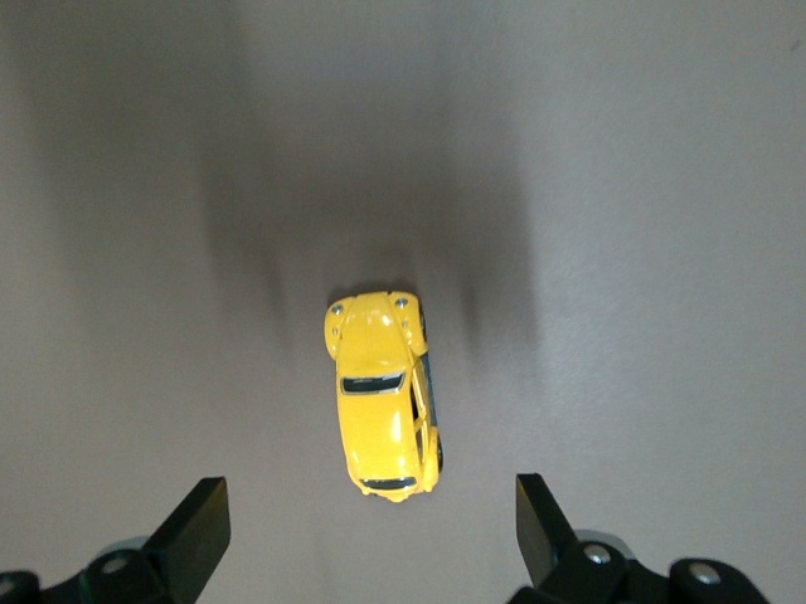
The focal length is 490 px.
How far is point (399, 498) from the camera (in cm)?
22.1
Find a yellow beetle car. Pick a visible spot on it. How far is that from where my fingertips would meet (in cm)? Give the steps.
Where the fingertips would meet: pixel (374, 481), depth: about 16.4 cm
Yellow beetle car: pixel (375, 342), depth: about 20.4 cm
Forward = object depth - fingertip depth = 20.4 - 16.4 = 4.0 cm
Right of the fingertips: about -0.2 cm
Down from the fingertips: about -4.4 cm
Total distance = sqrt(forward^2 + right^2 + down^2) = sqrt(4.0^2 + (-0.2)^2 + (-4.4)^2) = 5.9 cm
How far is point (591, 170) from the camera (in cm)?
21.6
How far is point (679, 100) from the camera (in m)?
0.21
